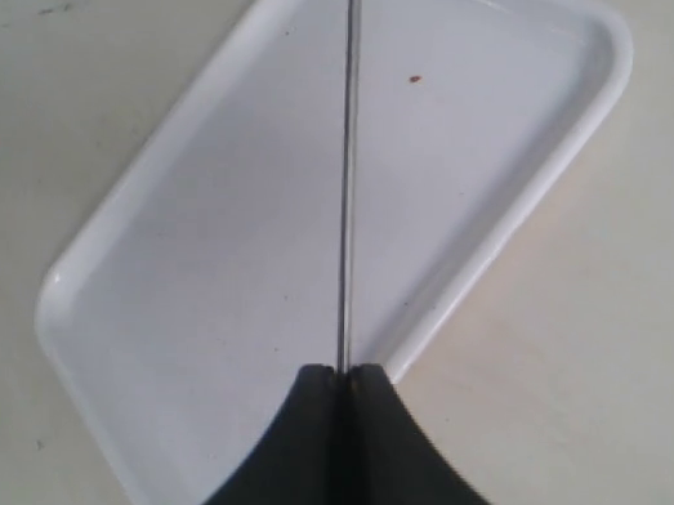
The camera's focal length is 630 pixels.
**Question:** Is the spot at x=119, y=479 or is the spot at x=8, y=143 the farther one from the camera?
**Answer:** spot at x=8, y=143

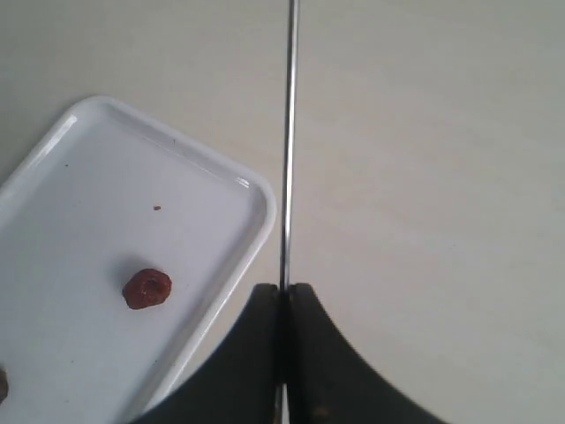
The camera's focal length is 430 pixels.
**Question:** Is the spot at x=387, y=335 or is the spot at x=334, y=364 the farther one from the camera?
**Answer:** spot at x=387, y=335

